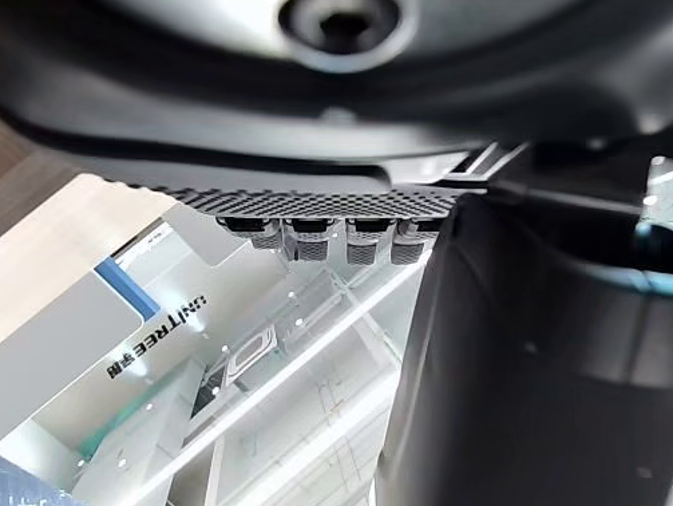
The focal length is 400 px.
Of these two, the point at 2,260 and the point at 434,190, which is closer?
the point at 434,190

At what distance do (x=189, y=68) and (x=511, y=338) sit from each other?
51mm

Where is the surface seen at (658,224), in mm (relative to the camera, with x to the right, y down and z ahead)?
(40, -4, 49)

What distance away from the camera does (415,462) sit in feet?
0.201

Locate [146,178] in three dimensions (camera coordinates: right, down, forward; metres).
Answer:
(-0.027, -0.010, 0.058)

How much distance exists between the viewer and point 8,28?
0.137ft

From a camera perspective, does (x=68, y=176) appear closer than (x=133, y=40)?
No

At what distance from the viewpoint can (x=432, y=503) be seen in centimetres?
5.7

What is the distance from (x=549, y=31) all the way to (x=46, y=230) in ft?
0.719

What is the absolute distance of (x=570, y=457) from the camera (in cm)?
4.9

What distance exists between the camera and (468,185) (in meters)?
0.063

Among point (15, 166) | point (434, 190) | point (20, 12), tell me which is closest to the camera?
point (20, 12)

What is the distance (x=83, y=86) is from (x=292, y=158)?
0.024 metres

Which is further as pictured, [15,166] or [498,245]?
[15,166]

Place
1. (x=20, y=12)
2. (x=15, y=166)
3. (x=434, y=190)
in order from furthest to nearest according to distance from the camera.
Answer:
(x=15, y=166) → (x=434, y=190) → (x=20, y=12)

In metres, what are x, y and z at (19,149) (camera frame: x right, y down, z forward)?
(-0.114, -0.037, 0.150)

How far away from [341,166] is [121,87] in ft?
0.090

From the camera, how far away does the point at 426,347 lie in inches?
2.56

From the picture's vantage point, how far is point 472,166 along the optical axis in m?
0.057

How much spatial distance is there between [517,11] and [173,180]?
47mm

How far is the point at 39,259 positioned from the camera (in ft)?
0.809

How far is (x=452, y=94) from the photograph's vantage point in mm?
47
